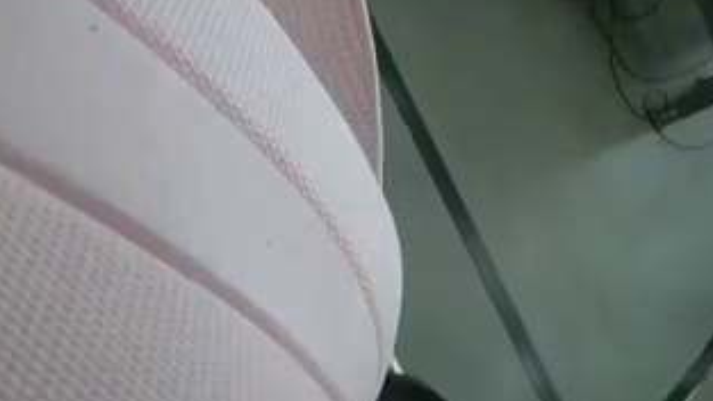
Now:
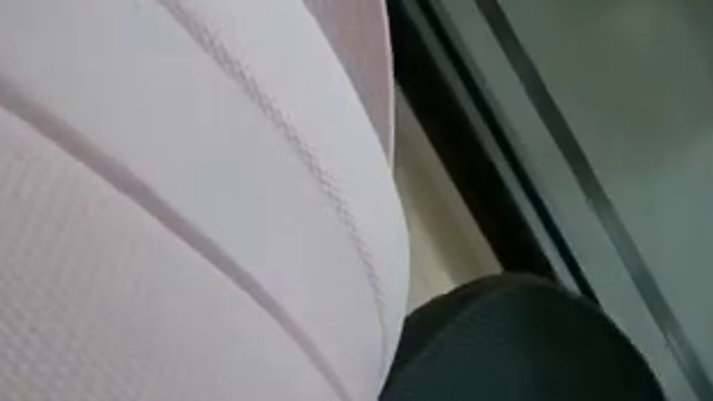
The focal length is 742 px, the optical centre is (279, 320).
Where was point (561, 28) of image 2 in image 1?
[437, 63]
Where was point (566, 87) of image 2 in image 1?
[438, 117]
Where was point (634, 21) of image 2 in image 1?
[504, 62]
